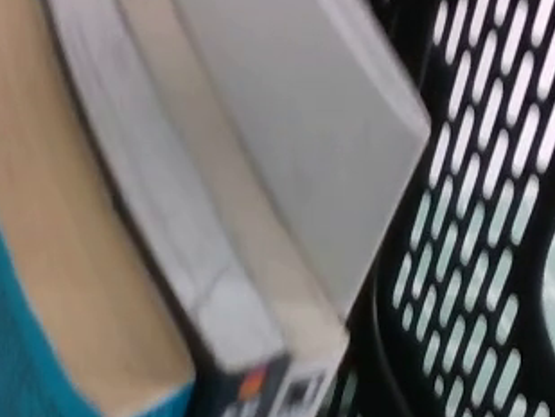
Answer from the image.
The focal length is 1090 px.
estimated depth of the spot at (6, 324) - 216 millimetres
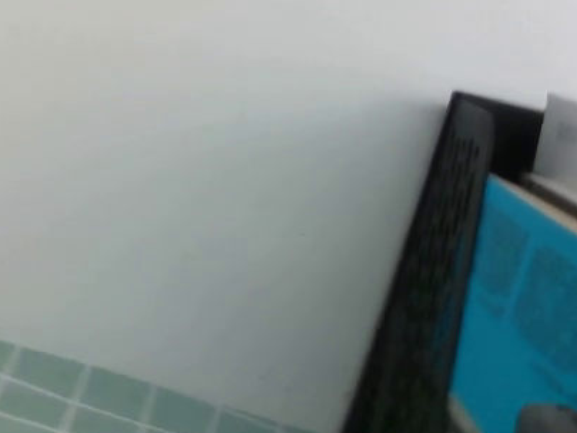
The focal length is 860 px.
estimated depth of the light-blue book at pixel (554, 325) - 382 millimetres
